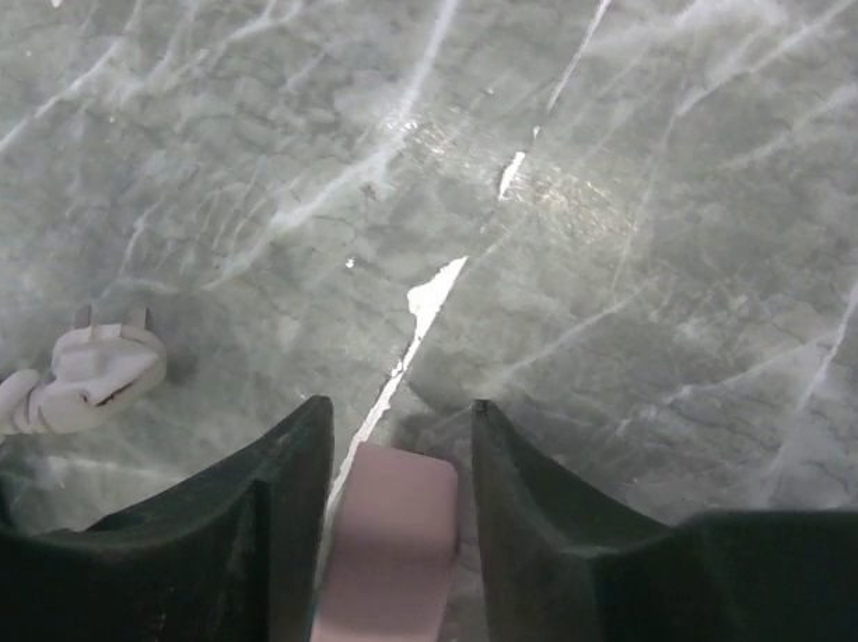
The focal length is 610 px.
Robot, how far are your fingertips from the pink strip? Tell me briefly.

3.2 centimeters in a straight line.

